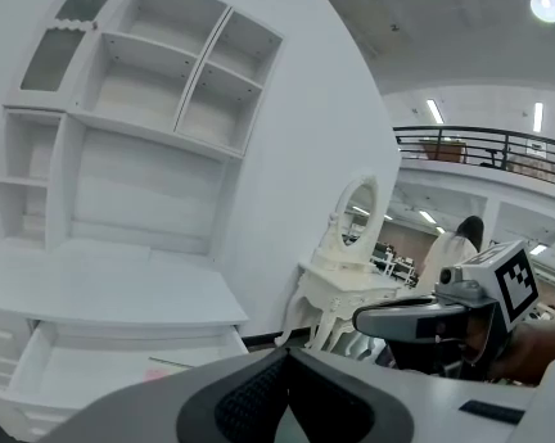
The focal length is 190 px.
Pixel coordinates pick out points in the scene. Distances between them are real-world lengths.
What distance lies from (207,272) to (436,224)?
19.491ft

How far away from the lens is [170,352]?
0.45 meters

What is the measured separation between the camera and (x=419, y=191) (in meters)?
4.25

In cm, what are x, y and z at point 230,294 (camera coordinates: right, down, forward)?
(-17.6, 26.7, 67.3)

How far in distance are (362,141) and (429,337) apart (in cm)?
169.9

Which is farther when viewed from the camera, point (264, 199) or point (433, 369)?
point (264, 199)

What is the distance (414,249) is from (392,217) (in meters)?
1.23

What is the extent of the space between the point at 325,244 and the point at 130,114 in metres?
1.46

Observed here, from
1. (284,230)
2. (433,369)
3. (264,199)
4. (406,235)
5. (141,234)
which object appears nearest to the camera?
(433,369)

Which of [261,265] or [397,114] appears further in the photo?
[397,114]

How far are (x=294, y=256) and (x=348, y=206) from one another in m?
0.70

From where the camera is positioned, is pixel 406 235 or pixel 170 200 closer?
pixel 170 200

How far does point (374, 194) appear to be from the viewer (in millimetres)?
1699

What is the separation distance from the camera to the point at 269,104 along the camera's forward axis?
1.06 m

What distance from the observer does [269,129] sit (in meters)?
1.09

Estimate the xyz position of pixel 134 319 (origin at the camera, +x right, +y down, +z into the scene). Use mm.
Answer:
(-359, 228, 381)

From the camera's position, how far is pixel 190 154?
2.998 feet

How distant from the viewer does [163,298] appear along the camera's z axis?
0.51 metres

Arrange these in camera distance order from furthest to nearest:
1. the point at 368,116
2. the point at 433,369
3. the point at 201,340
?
the point at 368,116 > the point at 201,340 > the point at 433,369

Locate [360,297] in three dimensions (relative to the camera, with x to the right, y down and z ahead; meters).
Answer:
(0.571, 0.510, 1.198)

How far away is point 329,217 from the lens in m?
1.50

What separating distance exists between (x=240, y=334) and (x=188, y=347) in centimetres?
91.2

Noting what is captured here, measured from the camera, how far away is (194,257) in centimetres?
93.9
